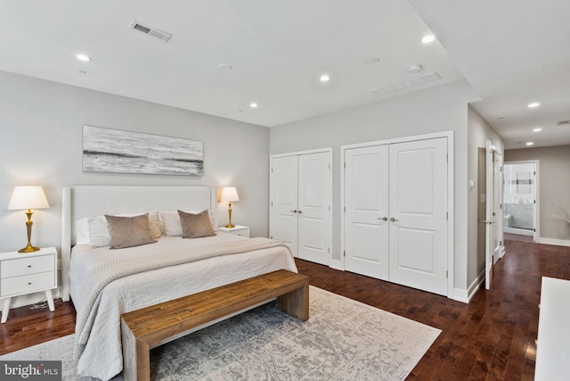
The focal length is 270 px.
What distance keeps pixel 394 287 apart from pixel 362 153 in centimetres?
195

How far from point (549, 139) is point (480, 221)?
3.79 metres

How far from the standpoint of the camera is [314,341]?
2314 mm

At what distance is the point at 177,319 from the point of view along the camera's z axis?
185cm

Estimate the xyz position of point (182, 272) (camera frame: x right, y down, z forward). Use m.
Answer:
(-0.87, 0.70, 2.28)

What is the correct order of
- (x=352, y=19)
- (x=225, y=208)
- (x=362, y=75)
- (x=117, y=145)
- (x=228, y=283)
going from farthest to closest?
(x=225, y=208) > (x=117, y=145) > (x=362, y=75) > (x=228, y=283) > (x=352, y=19)

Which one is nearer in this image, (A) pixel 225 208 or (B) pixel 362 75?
(B) pixel 362 75

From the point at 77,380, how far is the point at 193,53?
2.77 m

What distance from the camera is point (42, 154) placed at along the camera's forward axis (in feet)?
10.5

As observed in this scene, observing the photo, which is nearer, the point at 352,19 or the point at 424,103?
the point at 352,19

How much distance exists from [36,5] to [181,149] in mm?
2519

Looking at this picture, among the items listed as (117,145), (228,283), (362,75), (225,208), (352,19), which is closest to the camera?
(352,19)

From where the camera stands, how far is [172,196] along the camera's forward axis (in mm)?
4156

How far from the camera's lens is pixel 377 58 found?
8.64ft

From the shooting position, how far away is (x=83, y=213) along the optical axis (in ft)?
11.1

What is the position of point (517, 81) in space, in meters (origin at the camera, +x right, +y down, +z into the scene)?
(2.30, -1.07, 2.65)

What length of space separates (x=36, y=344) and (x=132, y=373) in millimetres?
1274

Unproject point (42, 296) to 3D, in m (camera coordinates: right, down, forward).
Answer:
(-2.82, 1.23, 3.12)

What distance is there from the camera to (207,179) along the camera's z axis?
4.72 meters

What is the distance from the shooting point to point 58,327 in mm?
2568

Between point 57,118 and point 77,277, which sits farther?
point 57,118

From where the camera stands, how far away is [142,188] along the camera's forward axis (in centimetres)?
388

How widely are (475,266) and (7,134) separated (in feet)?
19.1
